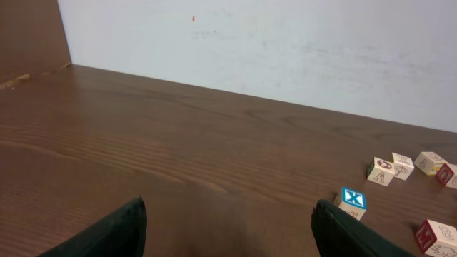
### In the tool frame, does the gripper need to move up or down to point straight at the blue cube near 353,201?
It's down.

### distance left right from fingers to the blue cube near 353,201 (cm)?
About 15.6 centimeters right, I think.

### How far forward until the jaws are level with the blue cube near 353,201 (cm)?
15.1 centimeters.

